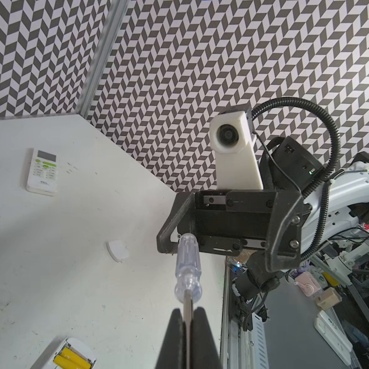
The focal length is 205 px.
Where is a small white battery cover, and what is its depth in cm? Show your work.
Position in the image: (117, 251)
Edge pixels: (112, 240), (123, 260)
Size in the image = sqrt((123 - 112)^2 + (260 - 240)^2) = 23 px
True size: about 4.7 cm
Depth = focal length * true size / size in the image = 205 * 4.7 / 23 = 41.9 cm
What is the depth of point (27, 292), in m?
0.302
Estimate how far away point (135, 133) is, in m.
0.811
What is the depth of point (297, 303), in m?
0.749
